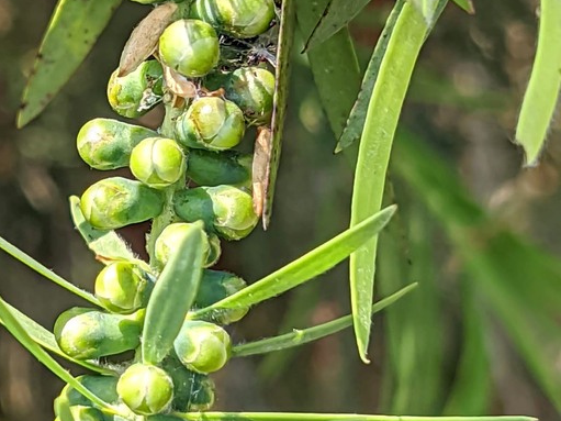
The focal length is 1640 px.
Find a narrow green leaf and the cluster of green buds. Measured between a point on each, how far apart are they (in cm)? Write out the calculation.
Narrow green leaf: pixel (380, 158), depth ≈ 17.0 cm
Cluster of green buds: pixel (175, 199), depth ≈ 18.4 cm
Difference in the image plane ≈ 2.2 cm
Depth difference = 18.4 - 17.0 = 1.4 cm
Total distance = sqrt(difference in the image plane^2 + depth difference^2) = sqrt(2.2^2 + 1.4^2) = 2.6 cm
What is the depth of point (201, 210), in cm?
18.2
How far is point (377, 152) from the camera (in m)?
0.170
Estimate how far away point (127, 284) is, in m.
0.179
